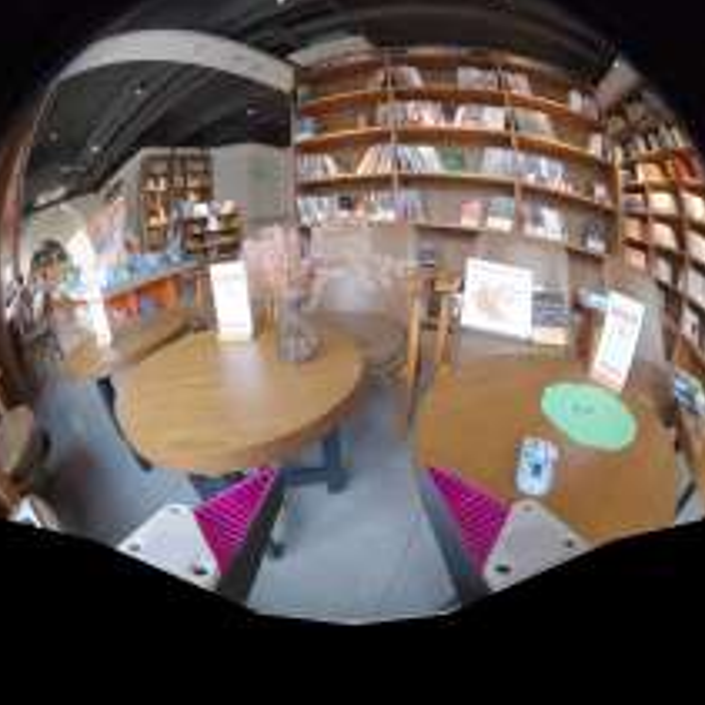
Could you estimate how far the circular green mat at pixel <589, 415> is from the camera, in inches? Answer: 16.2 inches
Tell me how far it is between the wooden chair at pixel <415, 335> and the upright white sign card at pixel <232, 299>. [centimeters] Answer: 62.4 centimeters
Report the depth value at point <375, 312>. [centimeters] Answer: 130.6 centimeters
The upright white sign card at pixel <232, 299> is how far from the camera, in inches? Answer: 29.5 inches
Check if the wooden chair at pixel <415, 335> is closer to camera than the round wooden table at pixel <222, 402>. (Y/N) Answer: N
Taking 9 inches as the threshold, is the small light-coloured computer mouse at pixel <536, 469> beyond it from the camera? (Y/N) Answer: Y
